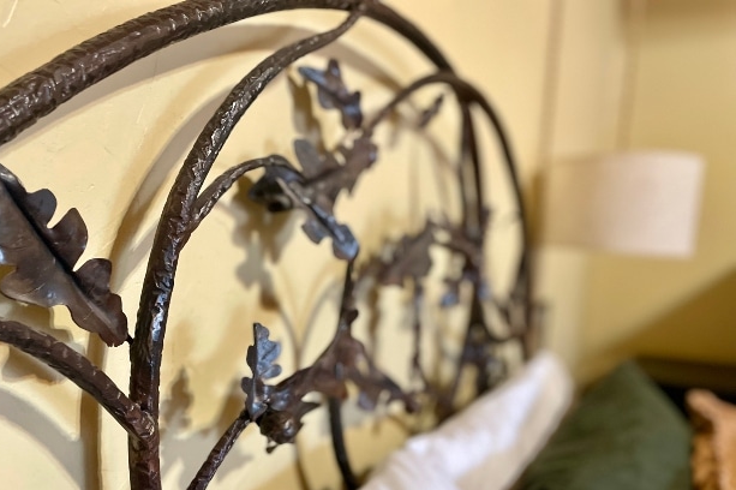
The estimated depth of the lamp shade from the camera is 7.5 ft.
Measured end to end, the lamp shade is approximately 1.2 ft.
